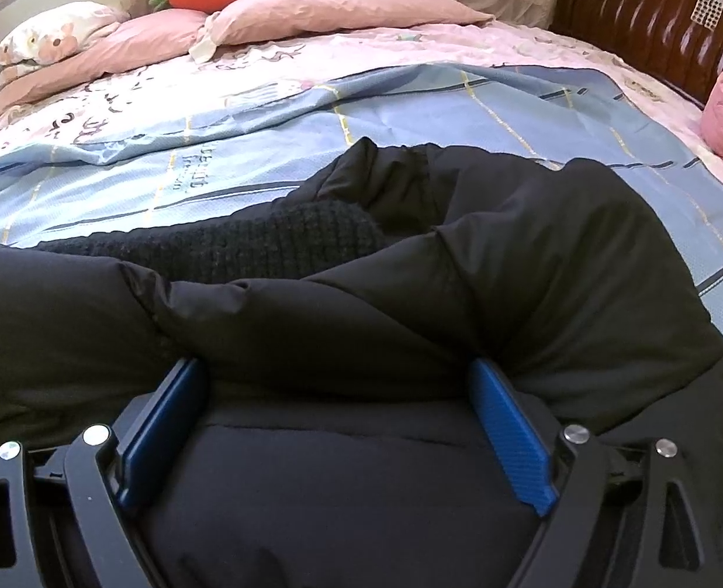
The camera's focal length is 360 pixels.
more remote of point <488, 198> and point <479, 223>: point <488, 198>
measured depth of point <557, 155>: 27.2 cm
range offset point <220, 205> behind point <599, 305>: 12.4 cm
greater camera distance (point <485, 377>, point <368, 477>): point <485, 377>
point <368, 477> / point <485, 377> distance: 4.7 cm
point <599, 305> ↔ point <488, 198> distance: 6.6 cm
